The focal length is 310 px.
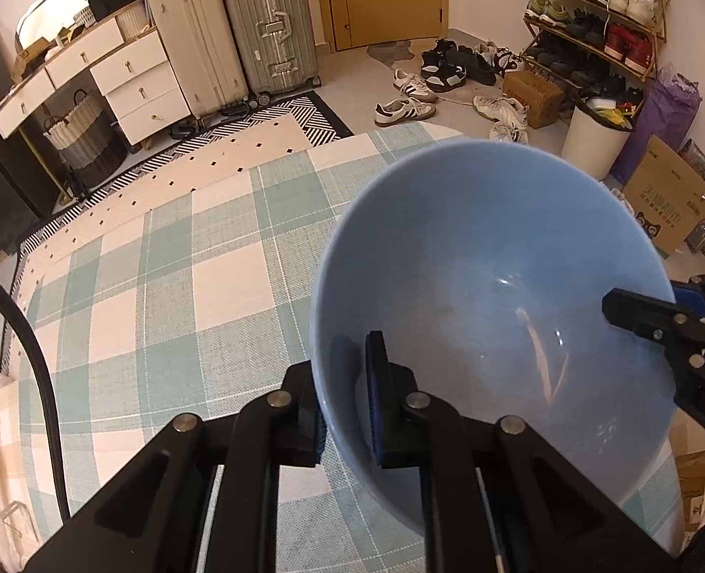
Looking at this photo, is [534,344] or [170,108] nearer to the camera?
[534,344]

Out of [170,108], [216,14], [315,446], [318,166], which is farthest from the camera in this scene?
[170,108]

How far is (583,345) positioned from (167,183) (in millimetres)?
1986

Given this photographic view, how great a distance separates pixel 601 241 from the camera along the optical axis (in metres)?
0.164

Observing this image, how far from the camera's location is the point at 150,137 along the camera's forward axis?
71.34 inches

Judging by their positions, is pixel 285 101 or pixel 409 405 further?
pixel 285 101

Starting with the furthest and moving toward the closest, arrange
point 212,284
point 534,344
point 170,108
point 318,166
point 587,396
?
point 170,108 > point 318,166 > point 212,284 > point 534,344 > point 587,396

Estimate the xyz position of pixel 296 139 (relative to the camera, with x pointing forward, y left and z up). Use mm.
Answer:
(1596, 326, 841)

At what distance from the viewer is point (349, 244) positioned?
125 mm

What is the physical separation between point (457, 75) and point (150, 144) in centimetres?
242.9

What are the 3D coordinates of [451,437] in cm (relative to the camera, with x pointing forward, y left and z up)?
(6.9, -2.5, -3.9)

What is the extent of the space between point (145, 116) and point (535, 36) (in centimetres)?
308.0

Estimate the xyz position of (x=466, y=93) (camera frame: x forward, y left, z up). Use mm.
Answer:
(1788, -841, 1377)

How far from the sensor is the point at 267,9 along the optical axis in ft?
4.165

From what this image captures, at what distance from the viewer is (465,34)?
2320mm

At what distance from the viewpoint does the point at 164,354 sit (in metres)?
0.320

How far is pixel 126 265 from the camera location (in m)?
0.401

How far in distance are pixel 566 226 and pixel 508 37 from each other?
312.0 centimetres

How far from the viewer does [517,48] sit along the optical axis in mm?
1884

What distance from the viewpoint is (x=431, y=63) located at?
1945 millimetres

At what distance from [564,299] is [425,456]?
0.614ft

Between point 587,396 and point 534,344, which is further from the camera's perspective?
point 534,344

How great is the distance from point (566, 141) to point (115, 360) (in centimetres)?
207.3
